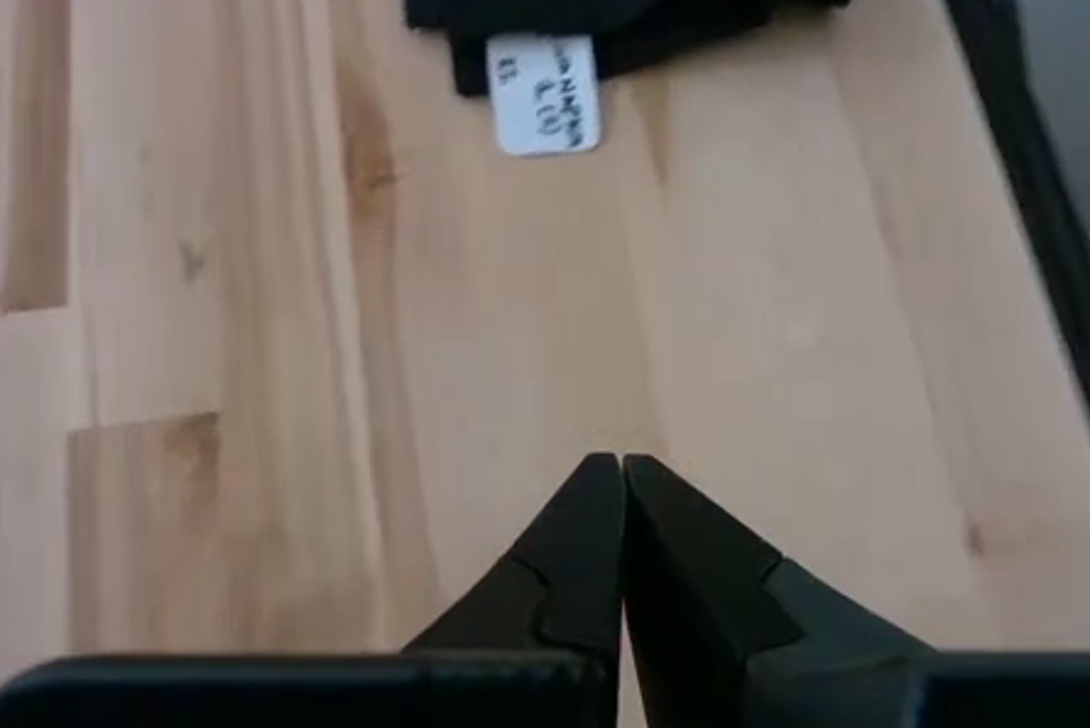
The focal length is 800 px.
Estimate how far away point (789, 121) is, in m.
0.28
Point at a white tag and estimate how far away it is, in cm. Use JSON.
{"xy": [545, 91], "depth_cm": 27.0}
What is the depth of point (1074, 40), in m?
1.32
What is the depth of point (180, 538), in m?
0.23
